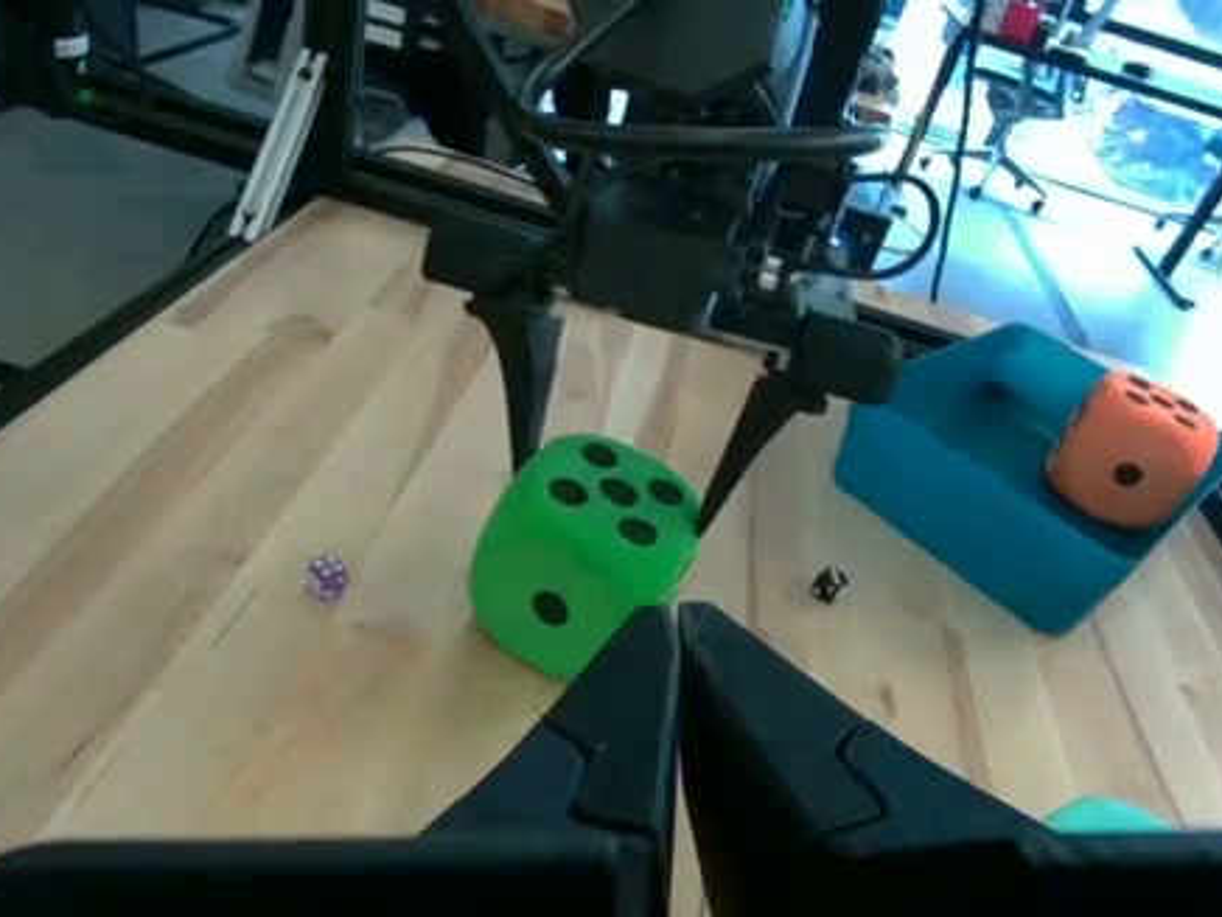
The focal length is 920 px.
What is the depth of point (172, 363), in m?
0.507
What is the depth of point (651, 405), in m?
0.604
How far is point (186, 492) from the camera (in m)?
0.430
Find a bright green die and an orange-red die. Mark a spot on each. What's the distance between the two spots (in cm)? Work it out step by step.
Bright green die: at (589, 537), depth ≈ 35.5 cm
Orange-red die: at (1130, 458), depth ≈ 59.5 cm
Gap in the image plane ≈ 35.4 cm
Depth gap = 59.5 - 35.5 = 24.0 cm
Total distance = sqrt(gap in the image plane^2 + depth gap^2) = sqrt(35.4^2 + 24.0^2) = 42.8 cm
